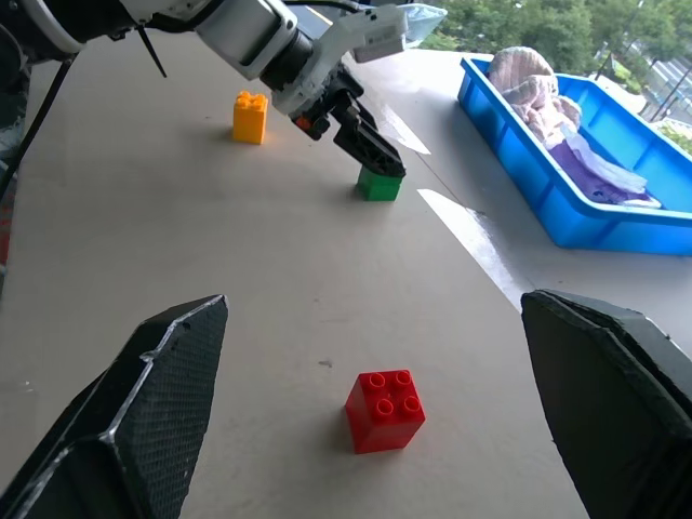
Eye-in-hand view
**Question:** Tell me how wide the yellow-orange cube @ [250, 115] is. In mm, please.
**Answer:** 30 mm

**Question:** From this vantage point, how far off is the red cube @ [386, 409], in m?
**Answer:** 0.216 m

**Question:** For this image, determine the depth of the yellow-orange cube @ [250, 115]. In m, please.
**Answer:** 0.403 m

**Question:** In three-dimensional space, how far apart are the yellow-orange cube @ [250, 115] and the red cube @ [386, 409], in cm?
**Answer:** 30.2 cm

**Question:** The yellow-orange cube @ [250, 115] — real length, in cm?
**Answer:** 4.6 cm

